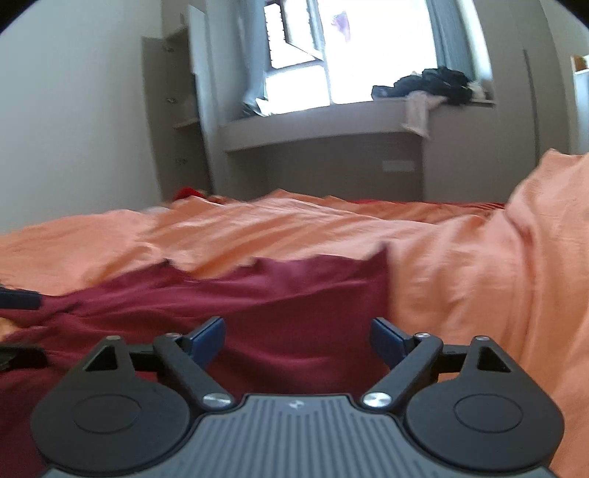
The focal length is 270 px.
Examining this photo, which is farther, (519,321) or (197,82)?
(197,82)

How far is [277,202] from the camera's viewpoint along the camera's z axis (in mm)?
650

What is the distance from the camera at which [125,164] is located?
1.66 m

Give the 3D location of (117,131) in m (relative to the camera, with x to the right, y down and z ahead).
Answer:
(-1.336, -0.931, 1.530)

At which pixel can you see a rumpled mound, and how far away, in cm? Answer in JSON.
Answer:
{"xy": [529, 235], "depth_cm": 22.4}

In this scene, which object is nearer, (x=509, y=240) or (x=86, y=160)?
(x=509, y=240)

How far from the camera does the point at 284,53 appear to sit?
6.532ft

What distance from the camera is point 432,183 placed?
54.89 inches

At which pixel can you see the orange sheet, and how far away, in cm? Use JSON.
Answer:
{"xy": [228, 235], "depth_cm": 48.9}

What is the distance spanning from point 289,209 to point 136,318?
431 mm

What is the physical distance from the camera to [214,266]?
401 millimetres

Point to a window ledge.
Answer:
(331, 121)

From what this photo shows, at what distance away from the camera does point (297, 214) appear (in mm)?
560

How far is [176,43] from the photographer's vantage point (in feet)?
5.66

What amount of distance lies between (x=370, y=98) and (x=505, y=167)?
942 millimetres

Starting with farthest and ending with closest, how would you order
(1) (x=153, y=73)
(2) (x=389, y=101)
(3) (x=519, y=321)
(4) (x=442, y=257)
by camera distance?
1. (1) (x=153, y=73)
2. (2) (x=389, y=101)
3. (4) (x=442, y=257)
4. (3) (x=519, y=321)

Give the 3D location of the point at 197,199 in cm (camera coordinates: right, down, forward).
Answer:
(-29.1, -16.7, 73.9)

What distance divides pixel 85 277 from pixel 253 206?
1.402 ft

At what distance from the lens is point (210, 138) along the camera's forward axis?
1.70 meters

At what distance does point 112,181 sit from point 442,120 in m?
2.18
